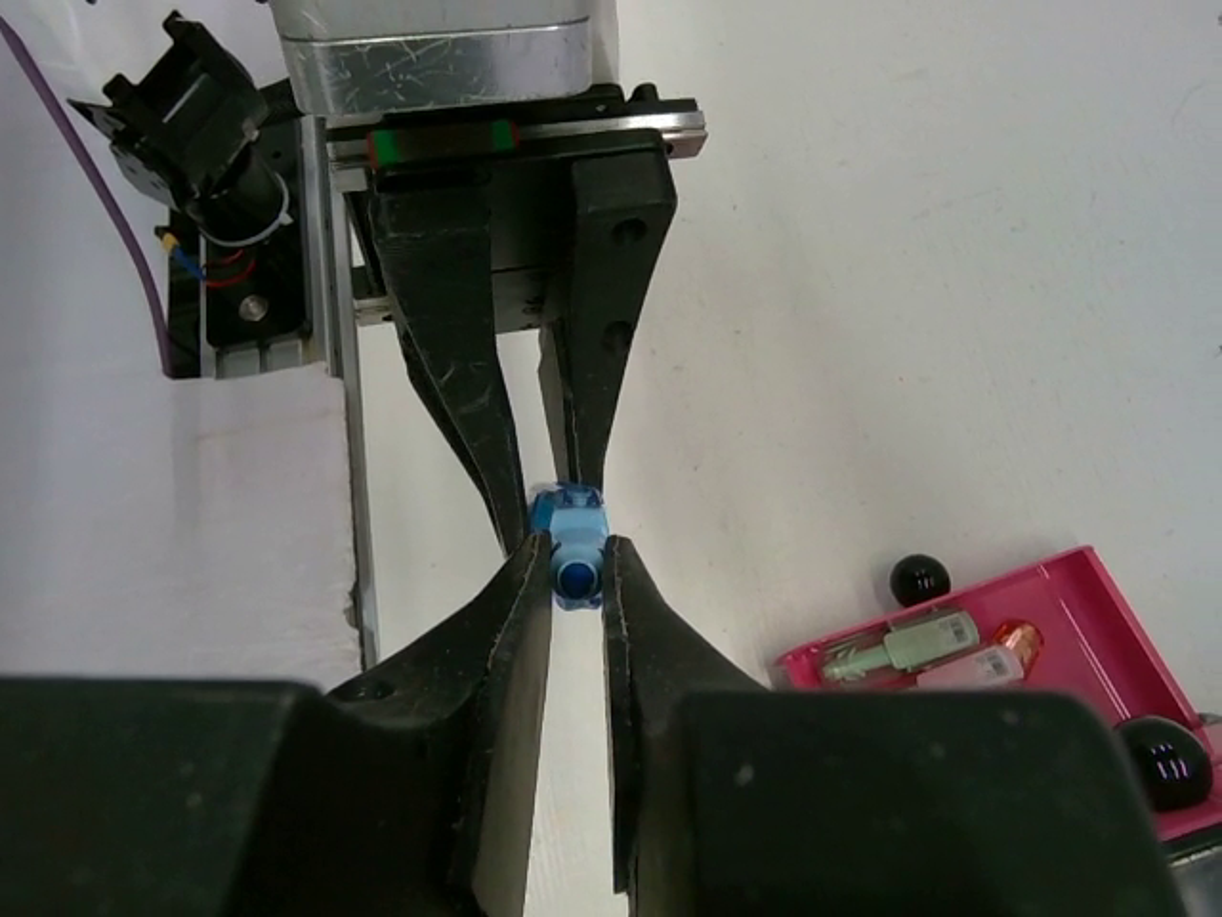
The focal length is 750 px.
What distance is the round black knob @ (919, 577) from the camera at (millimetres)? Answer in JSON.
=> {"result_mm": 388}
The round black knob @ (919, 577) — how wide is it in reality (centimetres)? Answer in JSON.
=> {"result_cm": 3.0}
